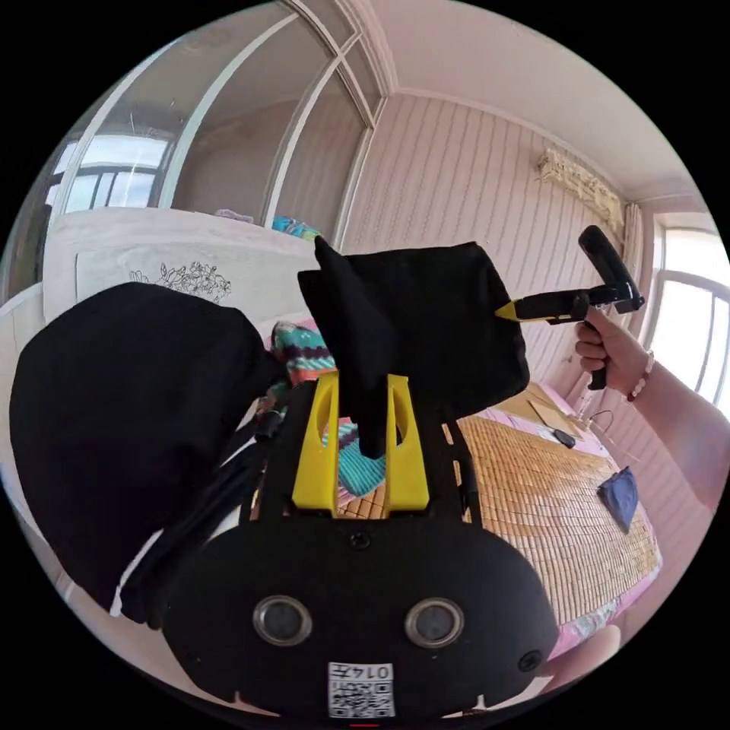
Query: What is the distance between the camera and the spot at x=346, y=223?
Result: 1.702 m
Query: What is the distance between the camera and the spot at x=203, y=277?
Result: 0.567 m
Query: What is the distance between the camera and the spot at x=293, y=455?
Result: 0.074 m
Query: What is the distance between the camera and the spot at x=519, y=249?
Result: 1.460 m
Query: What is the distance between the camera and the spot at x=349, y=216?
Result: 1.679 m
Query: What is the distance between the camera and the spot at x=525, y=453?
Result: 0.724 m
